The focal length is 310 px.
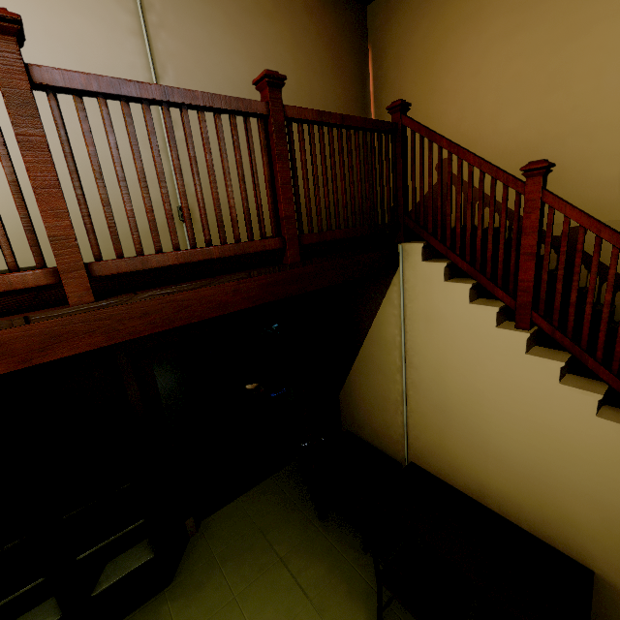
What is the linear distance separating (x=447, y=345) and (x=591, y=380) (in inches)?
35.0

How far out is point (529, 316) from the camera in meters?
2.06

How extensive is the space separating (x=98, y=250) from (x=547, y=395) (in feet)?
8.98

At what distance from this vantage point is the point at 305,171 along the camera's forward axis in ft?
6.59

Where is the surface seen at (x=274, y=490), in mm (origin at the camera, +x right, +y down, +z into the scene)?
(-456, 2329, 3996)

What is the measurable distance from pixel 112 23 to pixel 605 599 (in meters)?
5.48

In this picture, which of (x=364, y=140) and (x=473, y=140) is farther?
(x=473, y=140)

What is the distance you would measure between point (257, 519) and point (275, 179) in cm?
370

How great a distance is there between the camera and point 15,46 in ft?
3.72

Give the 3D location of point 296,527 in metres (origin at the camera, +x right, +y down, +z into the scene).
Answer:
(-0.15, 2.44, 3.48)

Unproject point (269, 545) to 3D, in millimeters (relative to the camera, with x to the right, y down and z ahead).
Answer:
(-429, 2518, 3309)

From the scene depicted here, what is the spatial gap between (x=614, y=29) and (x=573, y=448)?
3.16m

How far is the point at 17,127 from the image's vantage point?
1.17 metres

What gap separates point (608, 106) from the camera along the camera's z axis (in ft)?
8.29

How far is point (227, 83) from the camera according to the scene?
119 inches

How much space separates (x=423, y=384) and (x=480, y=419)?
52 cm

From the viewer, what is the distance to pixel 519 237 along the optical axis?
324cm

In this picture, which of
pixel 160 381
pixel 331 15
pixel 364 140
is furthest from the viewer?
pixel 160 381

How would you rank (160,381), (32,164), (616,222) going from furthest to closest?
1. (160,381)
2. (616,222)
3. (32,164)

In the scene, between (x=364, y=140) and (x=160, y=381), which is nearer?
(x=364, y=140)

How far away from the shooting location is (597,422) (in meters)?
1.87

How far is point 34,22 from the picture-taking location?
2.17 meters

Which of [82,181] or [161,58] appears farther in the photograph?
[161,58]
